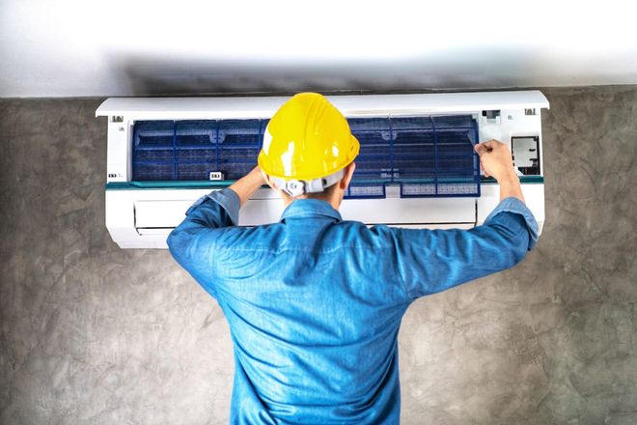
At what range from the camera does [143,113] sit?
1708 mm

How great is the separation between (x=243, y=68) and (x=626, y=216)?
157cm

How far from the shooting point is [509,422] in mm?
2055

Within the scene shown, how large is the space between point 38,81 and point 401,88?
4.52ft

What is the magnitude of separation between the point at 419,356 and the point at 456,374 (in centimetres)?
15

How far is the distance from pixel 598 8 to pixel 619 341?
4.22 feet

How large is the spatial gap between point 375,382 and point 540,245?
3.78ft

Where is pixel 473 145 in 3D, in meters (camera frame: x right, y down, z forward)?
(0.49, -0.21, 1.69)

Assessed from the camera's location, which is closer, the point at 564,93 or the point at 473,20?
the point at 473,20

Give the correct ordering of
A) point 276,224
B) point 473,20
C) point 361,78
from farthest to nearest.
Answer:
point 361,78 > point 473,20 > point 276,224

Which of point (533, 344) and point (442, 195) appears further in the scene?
point (533, 344)

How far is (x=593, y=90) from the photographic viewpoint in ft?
7.01

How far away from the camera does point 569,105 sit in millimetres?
2131

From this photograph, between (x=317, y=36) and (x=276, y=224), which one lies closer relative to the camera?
(x=276, y=224)

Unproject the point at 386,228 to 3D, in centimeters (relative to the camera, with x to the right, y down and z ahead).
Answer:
(15, 4, 121)

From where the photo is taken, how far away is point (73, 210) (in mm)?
2168

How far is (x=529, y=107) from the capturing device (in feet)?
5.43

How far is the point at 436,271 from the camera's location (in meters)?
1.16

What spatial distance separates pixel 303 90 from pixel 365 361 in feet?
3.92

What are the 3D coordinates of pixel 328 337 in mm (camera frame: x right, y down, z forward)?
(22, 271, 1163)

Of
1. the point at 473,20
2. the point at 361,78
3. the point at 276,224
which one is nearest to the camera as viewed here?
the point at 276,224

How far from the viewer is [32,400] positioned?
7.04ft

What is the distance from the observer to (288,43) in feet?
5.37
